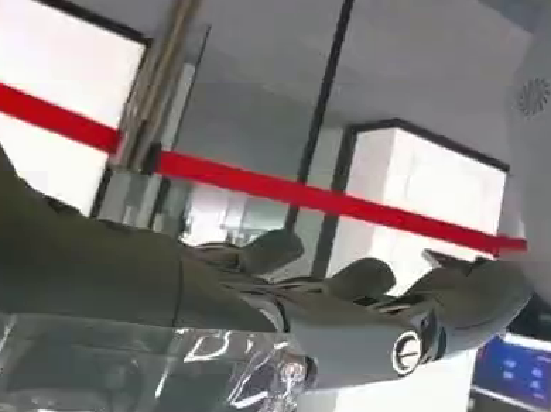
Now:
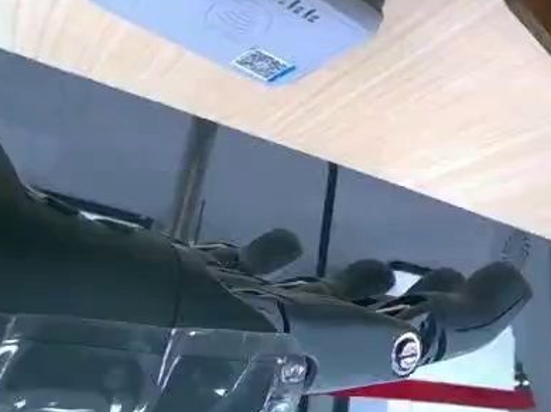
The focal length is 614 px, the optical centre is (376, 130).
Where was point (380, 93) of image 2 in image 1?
out of view
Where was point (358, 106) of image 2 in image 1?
out of view
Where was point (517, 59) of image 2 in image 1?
out of view
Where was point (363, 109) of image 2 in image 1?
out of view
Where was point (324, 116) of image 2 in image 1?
out of view
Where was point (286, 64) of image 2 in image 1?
out of view
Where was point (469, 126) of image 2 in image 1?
out of view
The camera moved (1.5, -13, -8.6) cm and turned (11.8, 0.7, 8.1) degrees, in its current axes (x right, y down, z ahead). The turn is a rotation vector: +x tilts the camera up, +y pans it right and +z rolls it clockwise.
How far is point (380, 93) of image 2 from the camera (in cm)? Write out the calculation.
Match in image 1: out of view, so can't triangulate
Depth by eye ≈ 37.0 cm
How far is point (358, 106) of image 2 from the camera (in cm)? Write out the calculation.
Match in image 1: out of view, so can't triangulate
Depth by eye ≈ 38.6 cm
